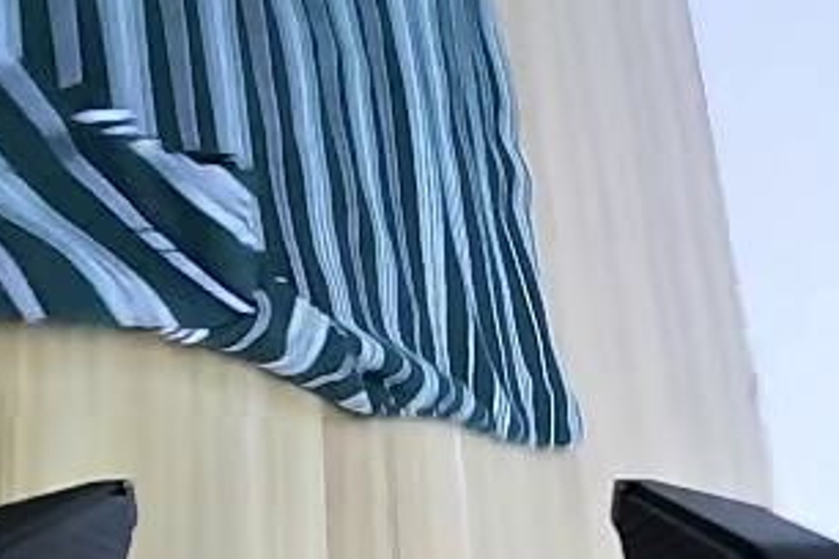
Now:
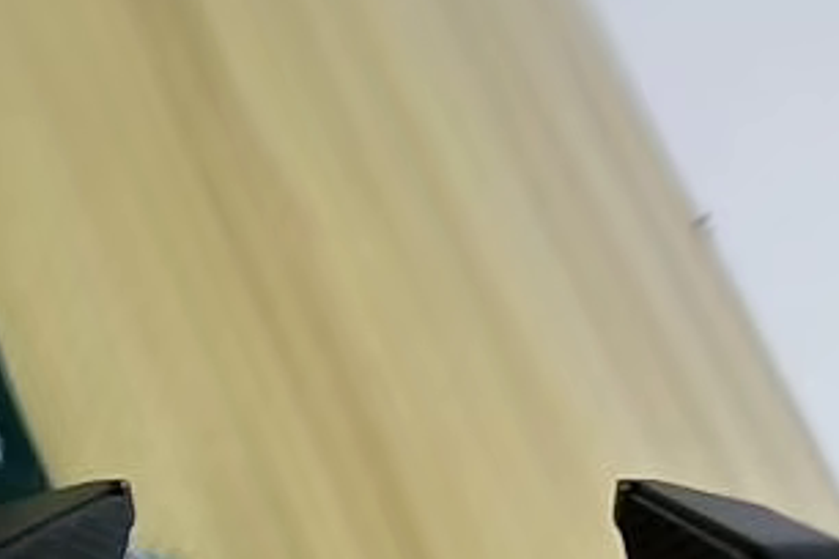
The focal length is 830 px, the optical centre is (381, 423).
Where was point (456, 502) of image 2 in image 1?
[600, 397]
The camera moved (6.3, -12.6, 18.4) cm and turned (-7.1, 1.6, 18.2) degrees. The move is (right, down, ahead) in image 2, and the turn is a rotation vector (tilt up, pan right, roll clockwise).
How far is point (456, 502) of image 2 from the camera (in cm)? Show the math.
Match in image 1: (600, 397)
Lens distortion: small
With the camera's turn undone = (600, 397) rotated by (7.1, -1.6, -18.2) degrees = (544, 231)
Shift in y = 231 - 502 = -271 px
Pixels from centre = 231 - 423 = -192 px
Depth = (focal length * move down - pixels from centre * move ahead) / shift = (830 * (-12.6) - (-192) * 18.4) / (-271) = (-10458 - (-3532.8)) / (-271) = -6925.2 / (-271) = 25.6 cm
